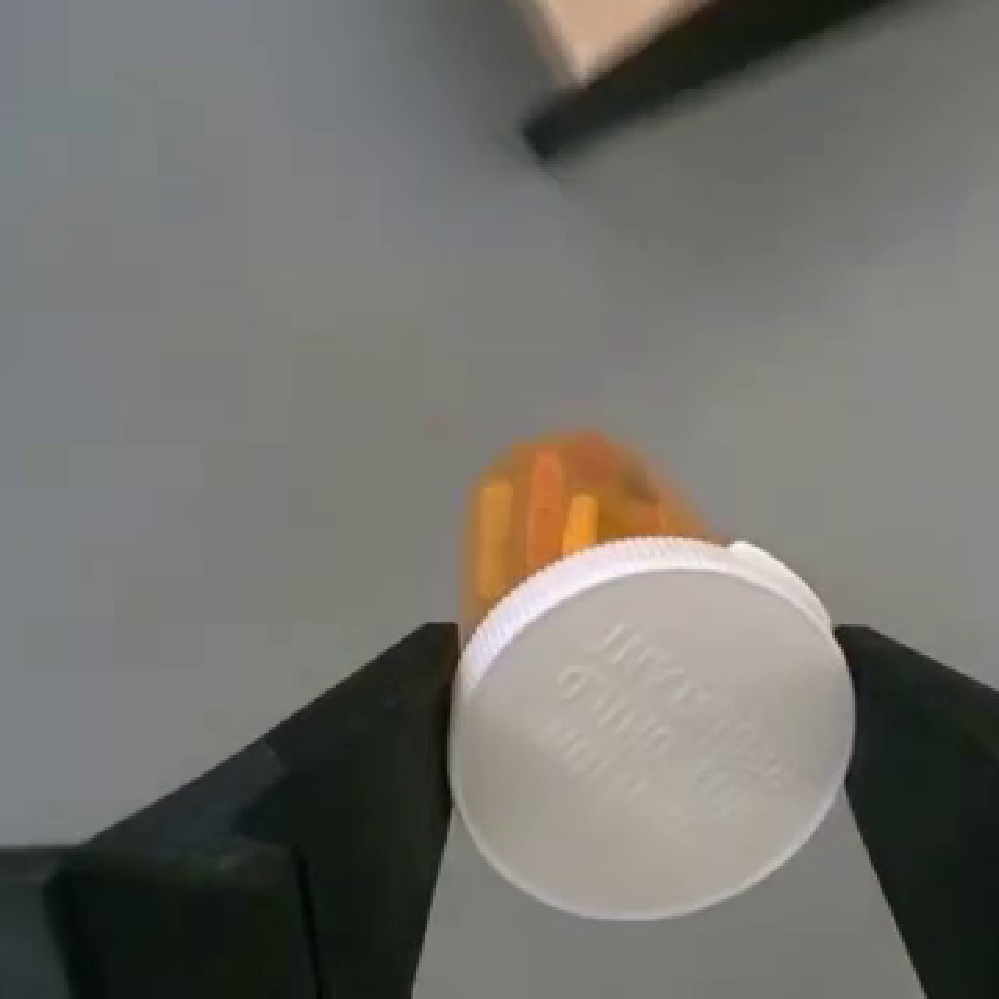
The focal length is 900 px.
Query: How wide do my fingers need to spread to hold the white cap at column 653, row 689?
(1) 0.02 metres (2) 0.04 metres
Result: (2)
Query: Need depth of the white cap at column 653, row 689 from the camera.
(1) 0.17 metres (2) 0.59 metres (3) 0.09 metres (4) 0.32 metres
Result: (3)
